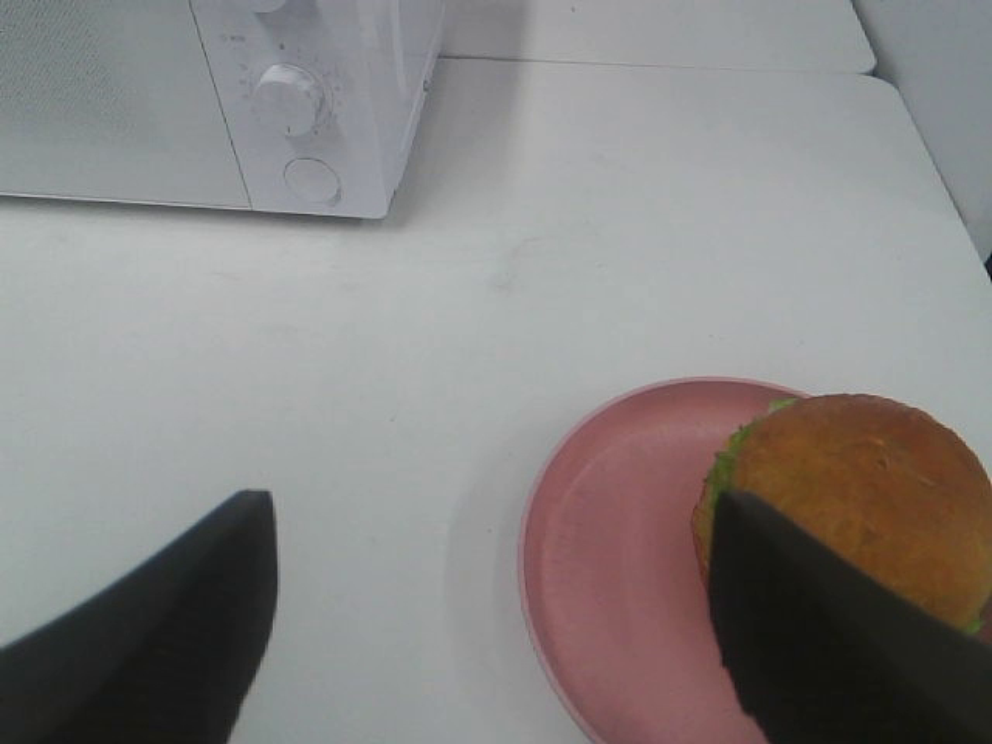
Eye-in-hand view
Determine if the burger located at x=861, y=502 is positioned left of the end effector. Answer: No
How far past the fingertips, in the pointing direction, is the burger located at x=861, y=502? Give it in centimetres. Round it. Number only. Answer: 15
